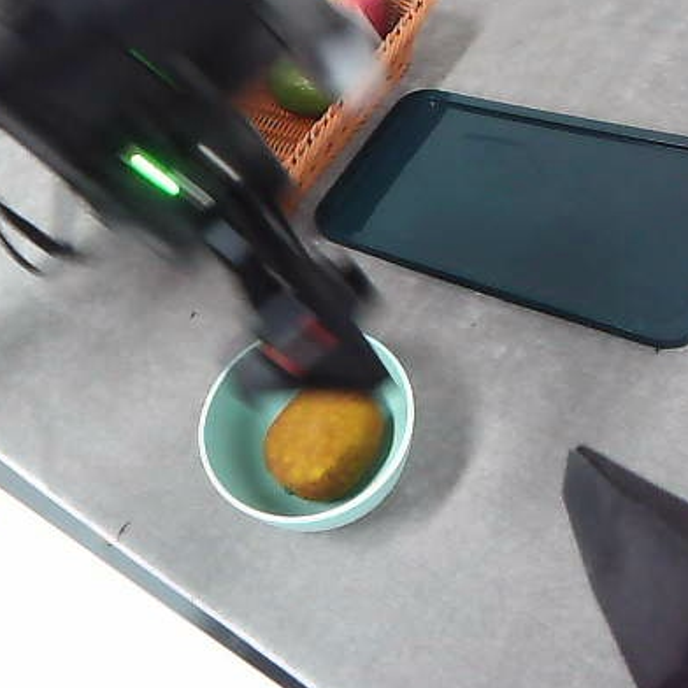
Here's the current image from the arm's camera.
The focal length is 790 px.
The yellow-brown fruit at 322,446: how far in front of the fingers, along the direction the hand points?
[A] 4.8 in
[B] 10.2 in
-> [B]
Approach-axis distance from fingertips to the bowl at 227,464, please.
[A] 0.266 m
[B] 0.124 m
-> [A]
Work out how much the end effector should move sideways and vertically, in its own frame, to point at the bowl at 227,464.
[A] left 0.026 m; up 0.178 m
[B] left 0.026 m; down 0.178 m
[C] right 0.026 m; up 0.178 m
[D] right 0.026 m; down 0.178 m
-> [B]
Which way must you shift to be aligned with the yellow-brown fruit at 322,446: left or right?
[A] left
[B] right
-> [B]
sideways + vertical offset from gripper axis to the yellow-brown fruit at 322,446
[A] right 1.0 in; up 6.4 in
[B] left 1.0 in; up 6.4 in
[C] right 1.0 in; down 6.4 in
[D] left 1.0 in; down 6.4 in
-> [C]
